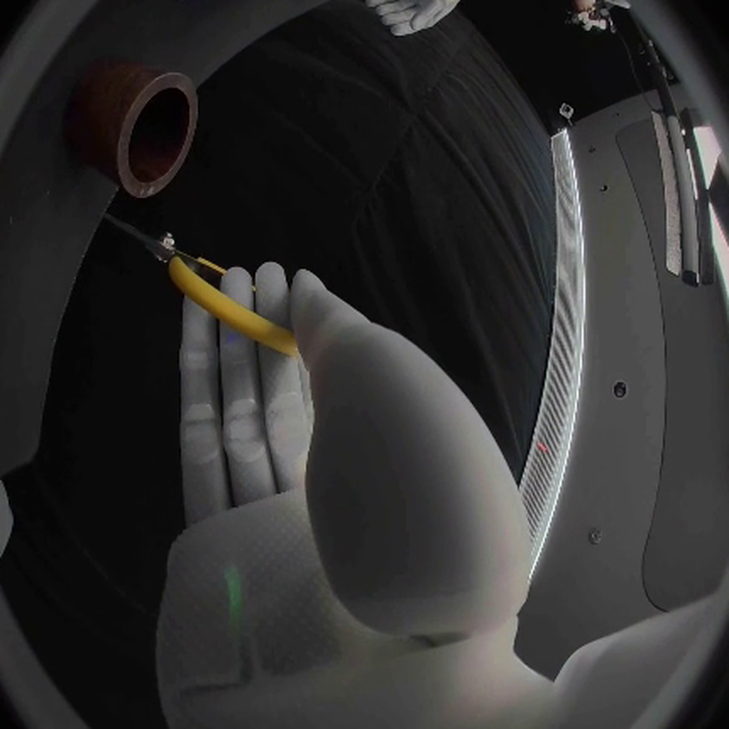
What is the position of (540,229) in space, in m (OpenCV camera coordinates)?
(1.221, -0.752, 1.204)

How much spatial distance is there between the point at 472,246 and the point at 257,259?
83.1cm

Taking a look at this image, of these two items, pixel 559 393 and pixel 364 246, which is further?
pixel 559 393

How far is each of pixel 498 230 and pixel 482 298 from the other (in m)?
0.352

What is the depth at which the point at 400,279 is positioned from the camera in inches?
27.36

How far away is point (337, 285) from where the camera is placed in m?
0.605

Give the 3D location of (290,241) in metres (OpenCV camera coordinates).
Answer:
(-0.192, -0.260, 0.542)

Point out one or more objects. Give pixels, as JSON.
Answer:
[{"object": "scissors", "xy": [225, 301]}]

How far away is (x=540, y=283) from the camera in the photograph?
117.1 centimetres

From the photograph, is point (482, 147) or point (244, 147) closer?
point (244, 147)

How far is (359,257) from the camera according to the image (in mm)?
630

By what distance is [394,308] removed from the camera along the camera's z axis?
0.689m

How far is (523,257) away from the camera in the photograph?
1.075 meters

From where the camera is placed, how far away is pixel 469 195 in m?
0.856

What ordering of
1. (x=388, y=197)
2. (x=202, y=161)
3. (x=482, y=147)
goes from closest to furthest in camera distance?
(x=202, y=161) → (x=388, y=197) → (x=482, y=147)

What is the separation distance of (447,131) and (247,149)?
861mm

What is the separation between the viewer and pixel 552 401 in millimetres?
1070

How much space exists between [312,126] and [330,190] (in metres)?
0.201
